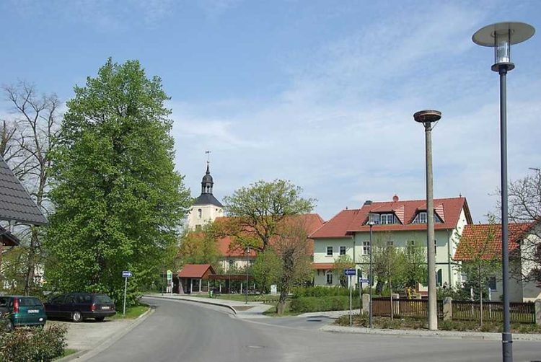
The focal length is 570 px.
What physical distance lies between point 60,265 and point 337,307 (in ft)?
65.1

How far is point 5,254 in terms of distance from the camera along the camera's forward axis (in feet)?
133

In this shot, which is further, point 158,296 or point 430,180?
point 158,296

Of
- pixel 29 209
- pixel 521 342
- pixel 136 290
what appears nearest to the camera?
pixel 29 209

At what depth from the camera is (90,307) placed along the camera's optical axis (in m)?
29.5

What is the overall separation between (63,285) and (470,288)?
86.5ft

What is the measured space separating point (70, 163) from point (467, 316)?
993 inches

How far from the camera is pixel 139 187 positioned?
36.3 metres

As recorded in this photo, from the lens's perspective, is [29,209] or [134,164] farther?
[134,164]

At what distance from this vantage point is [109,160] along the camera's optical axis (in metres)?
36.2

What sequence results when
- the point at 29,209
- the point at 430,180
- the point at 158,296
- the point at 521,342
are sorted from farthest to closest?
the point at 158,296 → the point at 430,180 → the point at 521,342 → the point at 29,209

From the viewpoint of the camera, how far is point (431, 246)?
26.3 metres

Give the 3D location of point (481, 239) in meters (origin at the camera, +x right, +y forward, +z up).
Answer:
(11.64, 31.66, -3.24)

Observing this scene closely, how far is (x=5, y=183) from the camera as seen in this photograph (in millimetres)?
12773

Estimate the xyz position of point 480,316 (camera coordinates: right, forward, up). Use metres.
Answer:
(9.86, 27.00, -6.37)

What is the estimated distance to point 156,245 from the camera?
40.2 metres

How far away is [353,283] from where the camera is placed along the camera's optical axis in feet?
186

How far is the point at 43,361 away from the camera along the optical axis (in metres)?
13.6

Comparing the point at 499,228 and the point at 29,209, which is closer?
the point at 29,209

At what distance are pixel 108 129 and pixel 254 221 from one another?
111ft

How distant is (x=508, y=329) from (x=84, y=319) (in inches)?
1045

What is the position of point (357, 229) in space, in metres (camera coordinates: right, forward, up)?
(9.60, 63.34, -5.38)

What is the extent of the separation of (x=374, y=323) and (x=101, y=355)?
50.2 feet
